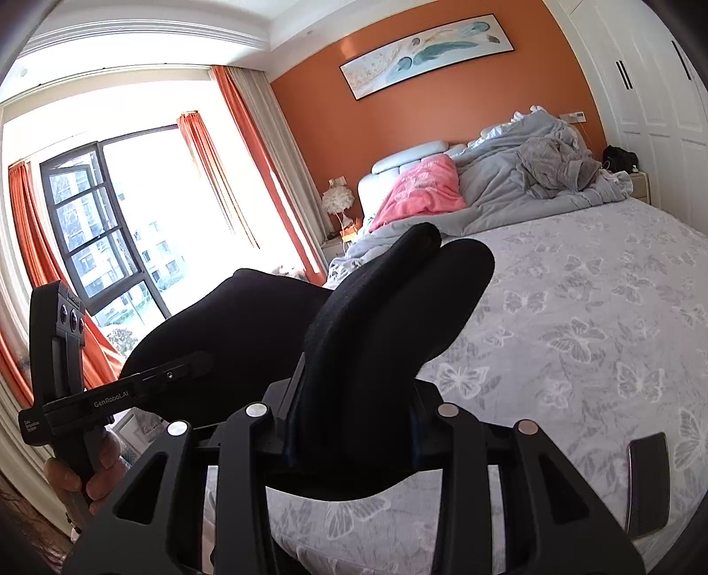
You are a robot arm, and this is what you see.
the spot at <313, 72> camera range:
195.7 centimeters
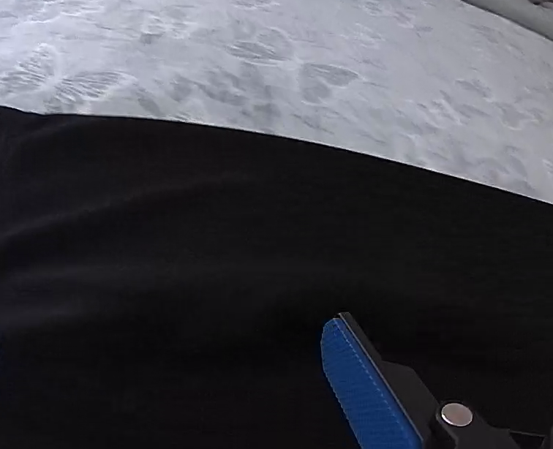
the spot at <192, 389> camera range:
21.0 centimeters
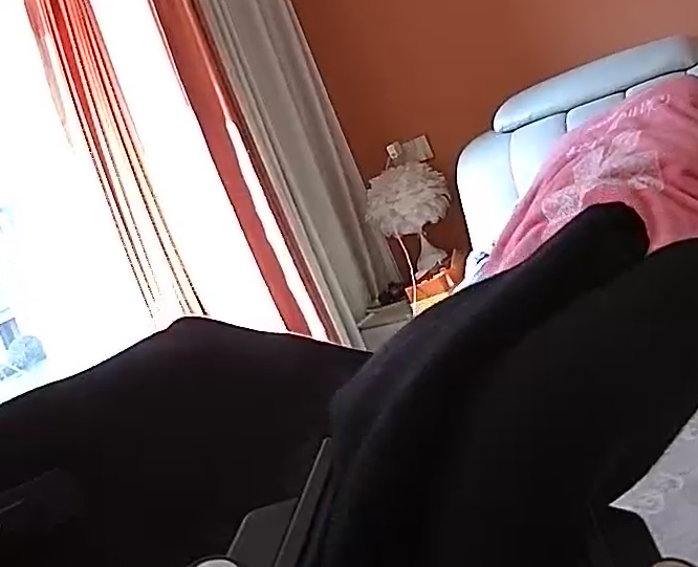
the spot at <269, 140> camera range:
207.8 centimeters
